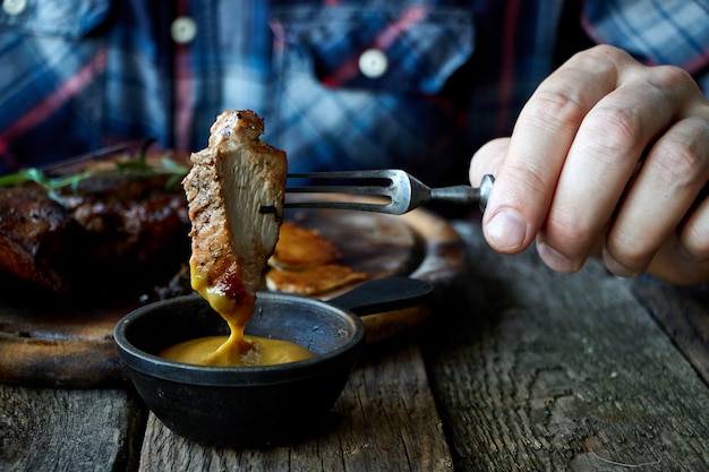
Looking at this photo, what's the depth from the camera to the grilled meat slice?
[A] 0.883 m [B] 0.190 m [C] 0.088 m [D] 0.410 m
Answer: D
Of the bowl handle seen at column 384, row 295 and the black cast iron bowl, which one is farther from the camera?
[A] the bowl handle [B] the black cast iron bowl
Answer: A
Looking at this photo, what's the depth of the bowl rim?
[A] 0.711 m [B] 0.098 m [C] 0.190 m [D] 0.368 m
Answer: D
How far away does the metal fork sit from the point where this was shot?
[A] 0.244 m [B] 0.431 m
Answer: B
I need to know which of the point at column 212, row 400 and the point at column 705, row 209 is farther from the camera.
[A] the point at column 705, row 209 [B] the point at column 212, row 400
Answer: A
